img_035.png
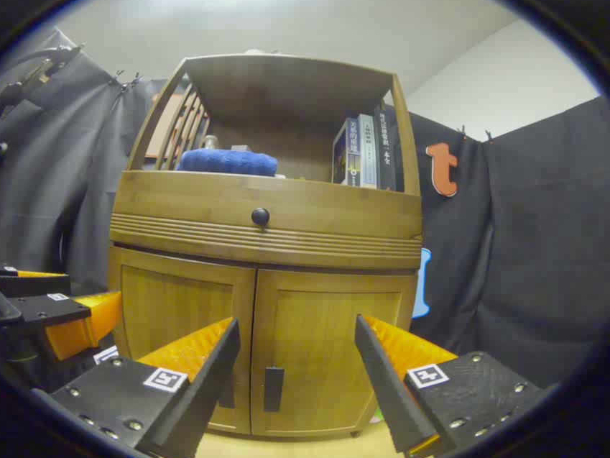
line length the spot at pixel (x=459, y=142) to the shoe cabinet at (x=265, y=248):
1195 mm
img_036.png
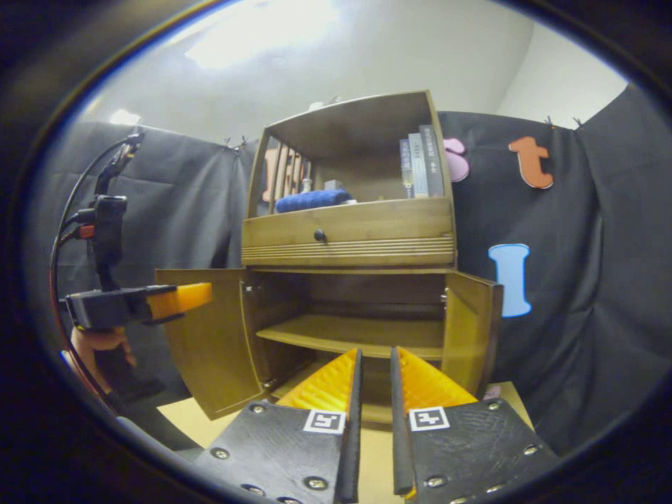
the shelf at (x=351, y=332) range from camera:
598 mm
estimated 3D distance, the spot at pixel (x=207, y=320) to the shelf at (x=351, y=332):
392 mm
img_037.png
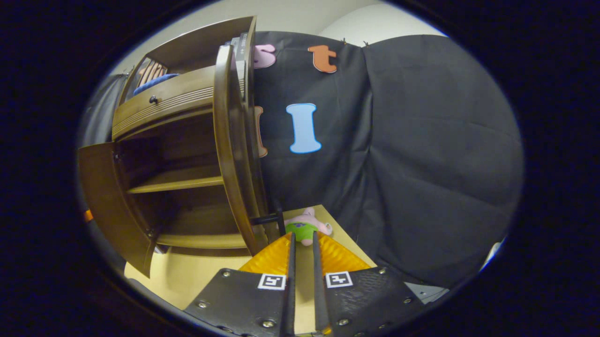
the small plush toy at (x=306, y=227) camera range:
568 mm
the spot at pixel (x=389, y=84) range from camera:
629 mm
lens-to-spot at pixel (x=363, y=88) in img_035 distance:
532 mm
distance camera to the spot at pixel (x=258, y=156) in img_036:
686 mm
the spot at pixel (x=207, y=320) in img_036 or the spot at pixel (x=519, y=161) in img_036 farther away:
the spot at pixel (x=519, y=161) in img_036
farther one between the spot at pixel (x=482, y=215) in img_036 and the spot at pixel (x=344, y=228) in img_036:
the spot at pixel (x=482, y=215) in img_036
